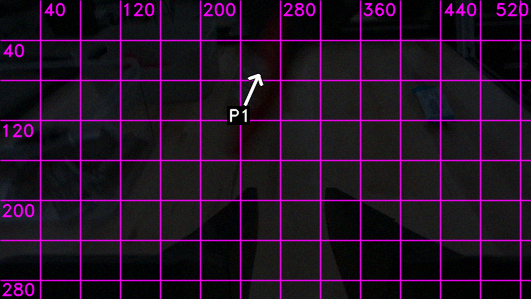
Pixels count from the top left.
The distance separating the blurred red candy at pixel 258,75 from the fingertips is 6 cm.
